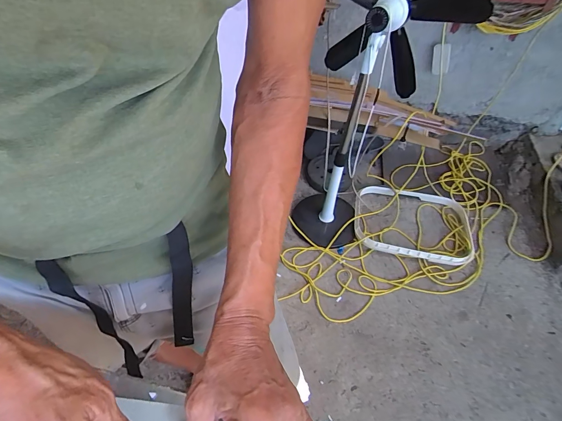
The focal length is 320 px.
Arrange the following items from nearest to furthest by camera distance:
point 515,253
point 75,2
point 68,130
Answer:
point 75,2, point 68,130, point 515,253

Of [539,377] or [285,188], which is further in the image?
[539,377]

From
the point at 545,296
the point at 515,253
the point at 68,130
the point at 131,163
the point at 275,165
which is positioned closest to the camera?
the point at 68,130

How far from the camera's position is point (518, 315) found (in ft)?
3.87

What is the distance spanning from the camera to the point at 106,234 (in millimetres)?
257

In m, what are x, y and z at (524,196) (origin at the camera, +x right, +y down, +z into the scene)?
(1.025, -0.064, 1.437)

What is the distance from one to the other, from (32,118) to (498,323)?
4.470ft

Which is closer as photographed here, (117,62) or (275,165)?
(117,62)

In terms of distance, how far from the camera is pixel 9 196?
20.3 centimetres

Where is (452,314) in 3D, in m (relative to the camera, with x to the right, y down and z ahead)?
(0.583, 0.353, 1.149)

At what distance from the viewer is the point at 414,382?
39.80 inches

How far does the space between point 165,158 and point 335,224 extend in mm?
1153

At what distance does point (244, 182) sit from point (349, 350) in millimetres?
928

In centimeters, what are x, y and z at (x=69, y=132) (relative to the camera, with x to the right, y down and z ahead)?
(-13.2, -4.9, 19.0)

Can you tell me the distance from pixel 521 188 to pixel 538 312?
55.3 centimetres

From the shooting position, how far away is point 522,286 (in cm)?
123.5

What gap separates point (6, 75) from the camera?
7.14 inches

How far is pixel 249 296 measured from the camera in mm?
284

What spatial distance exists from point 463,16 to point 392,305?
0.90 metres

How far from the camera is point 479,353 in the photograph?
3.584ft

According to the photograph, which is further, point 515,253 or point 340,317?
point 515,253

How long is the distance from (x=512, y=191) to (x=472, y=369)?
815 mm

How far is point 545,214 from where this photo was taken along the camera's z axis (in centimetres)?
132.2
